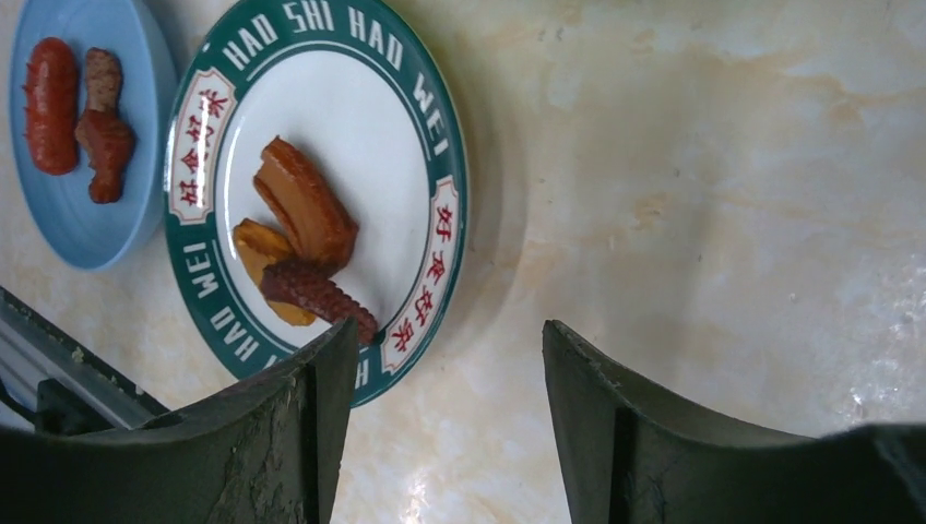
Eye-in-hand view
* **the blue plate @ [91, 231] left or right of hand:** Left.
* **depth at the blue plate:** 34.5 centimeters.
